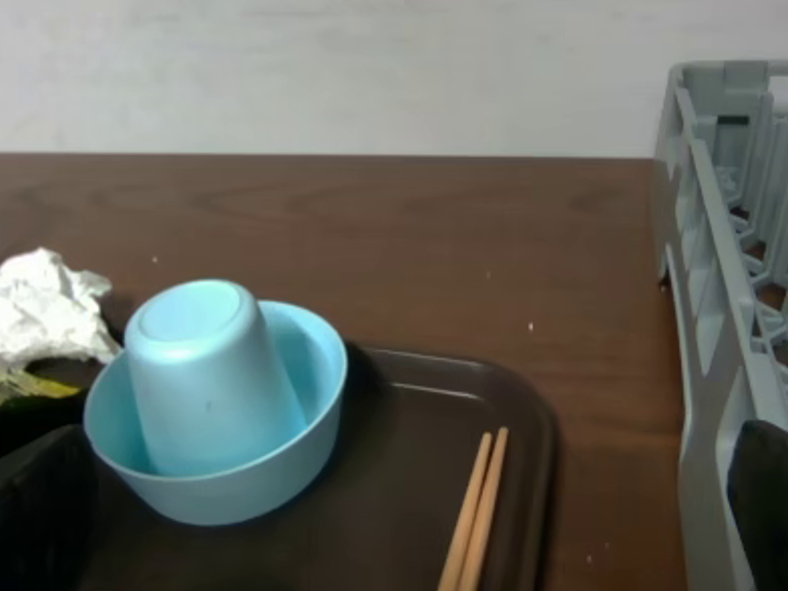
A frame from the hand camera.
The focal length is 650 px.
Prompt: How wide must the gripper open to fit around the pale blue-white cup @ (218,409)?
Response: I'd put it at 6.0 centimeters.

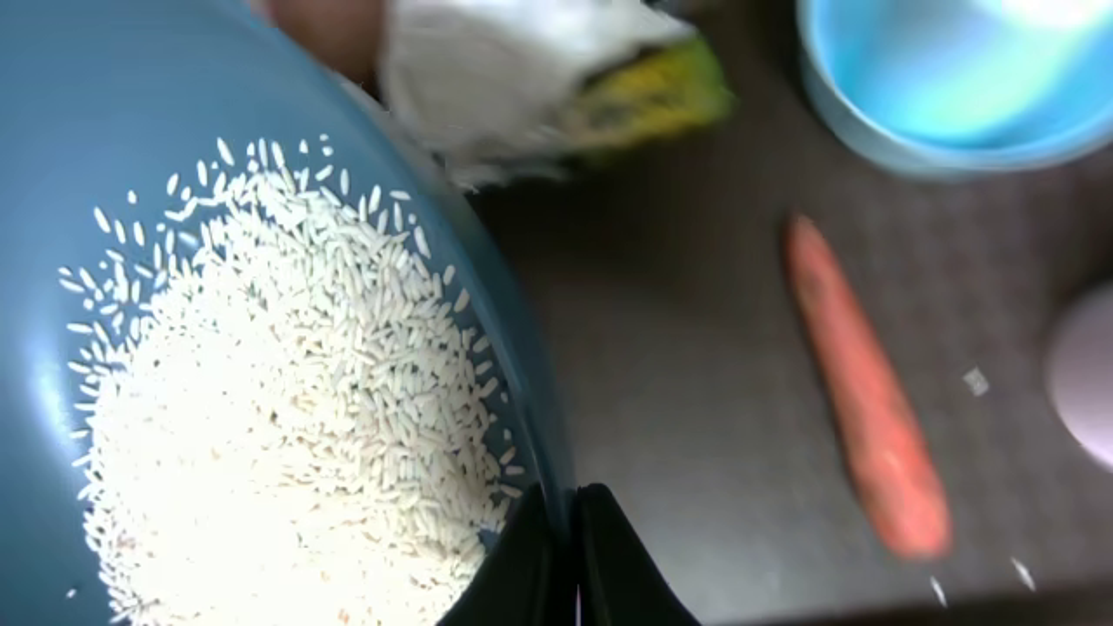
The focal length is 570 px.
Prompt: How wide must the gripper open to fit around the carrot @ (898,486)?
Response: I'd put it at 2.5 centimeters.

